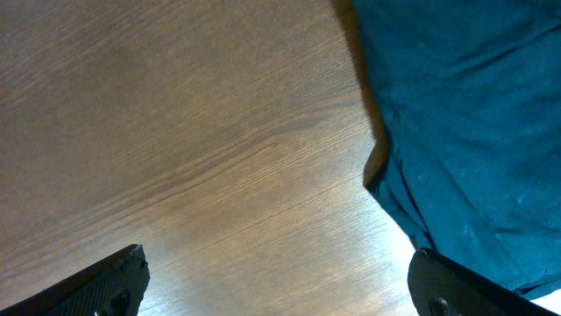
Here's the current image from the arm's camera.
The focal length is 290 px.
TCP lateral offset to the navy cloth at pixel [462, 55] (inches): 6.7 to the right
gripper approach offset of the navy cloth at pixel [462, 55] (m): 0.209
